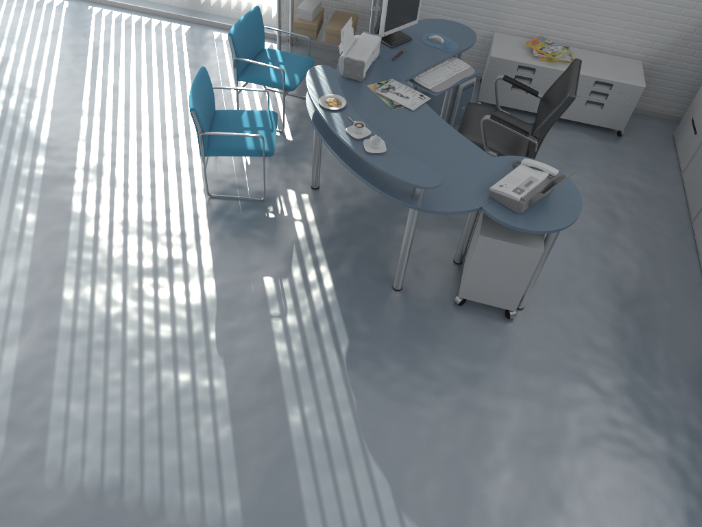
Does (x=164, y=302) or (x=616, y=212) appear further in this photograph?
(x=616, y=212)

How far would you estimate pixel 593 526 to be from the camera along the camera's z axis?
2901mm

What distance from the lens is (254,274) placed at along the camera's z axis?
3.77m

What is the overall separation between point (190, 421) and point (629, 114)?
13.6 ft

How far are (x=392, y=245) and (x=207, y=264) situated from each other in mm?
1204

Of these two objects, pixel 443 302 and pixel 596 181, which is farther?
pixel 596 181

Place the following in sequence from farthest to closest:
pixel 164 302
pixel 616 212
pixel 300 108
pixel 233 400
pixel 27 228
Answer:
pixel 300 108 > pixel 616 212 > pixel 27 228 > pixel 164 302 > pixel 233 400

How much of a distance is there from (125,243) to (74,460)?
56.4 inches

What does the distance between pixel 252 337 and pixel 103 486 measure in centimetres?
105

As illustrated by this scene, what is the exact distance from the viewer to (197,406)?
3.14 meters

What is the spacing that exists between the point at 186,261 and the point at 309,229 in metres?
0.83

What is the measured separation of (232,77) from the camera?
5.23 metres

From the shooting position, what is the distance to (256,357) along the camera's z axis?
11.1 ft

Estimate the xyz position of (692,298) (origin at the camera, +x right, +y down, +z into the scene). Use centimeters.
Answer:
(222, 23, 395)

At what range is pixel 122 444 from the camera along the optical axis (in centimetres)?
297

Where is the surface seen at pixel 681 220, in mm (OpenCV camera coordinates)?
(2424, -315, 4465)

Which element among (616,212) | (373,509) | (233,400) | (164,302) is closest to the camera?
(373,509)

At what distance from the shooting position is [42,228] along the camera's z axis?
3.88 metres

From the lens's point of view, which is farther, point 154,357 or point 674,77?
point 674,77

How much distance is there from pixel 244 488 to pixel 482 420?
1273 millimetres

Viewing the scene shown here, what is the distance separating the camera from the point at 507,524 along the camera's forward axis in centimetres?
287

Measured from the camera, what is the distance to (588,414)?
3308 millimetres

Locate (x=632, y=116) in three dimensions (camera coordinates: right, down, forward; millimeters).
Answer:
(2477, -1288, 5350)
